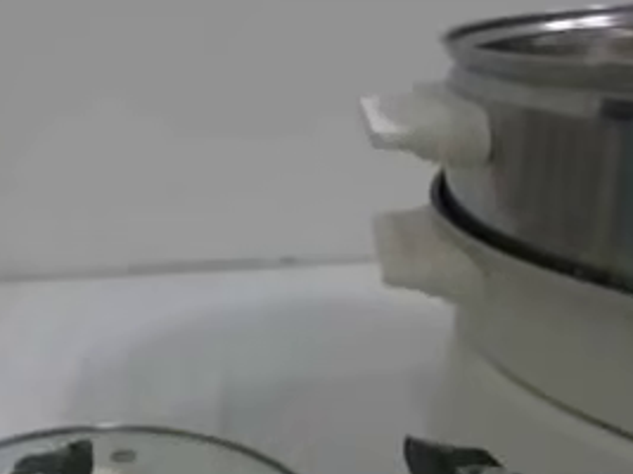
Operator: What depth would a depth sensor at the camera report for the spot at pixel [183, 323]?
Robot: around 59.4 centimetres
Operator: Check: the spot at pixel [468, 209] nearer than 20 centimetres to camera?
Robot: no
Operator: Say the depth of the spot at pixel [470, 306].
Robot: around 33.9 centimetres
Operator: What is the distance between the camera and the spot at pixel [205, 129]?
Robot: around 66.8 centimetres
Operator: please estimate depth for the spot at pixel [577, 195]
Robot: around 27.7 centimetres
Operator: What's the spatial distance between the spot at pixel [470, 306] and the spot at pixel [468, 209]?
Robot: around 4.1 centimetres
